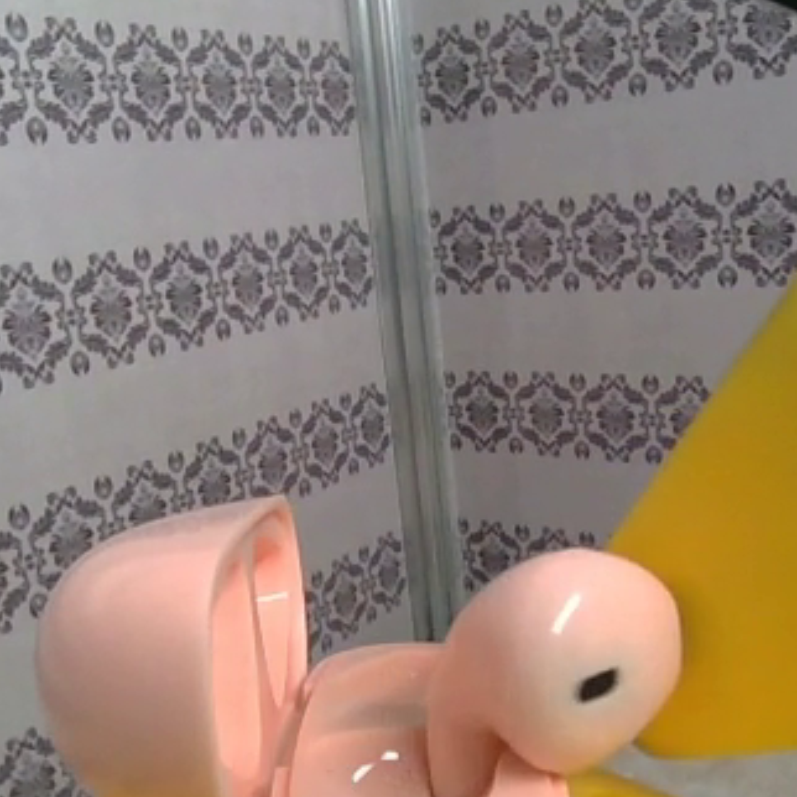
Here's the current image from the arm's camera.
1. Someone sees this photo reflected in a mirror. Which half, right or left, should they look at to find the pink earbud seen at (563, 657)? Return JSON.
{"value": "left"}
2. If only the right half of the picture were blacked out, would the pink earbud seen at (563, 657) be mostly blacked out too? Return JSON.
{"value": "yes"}
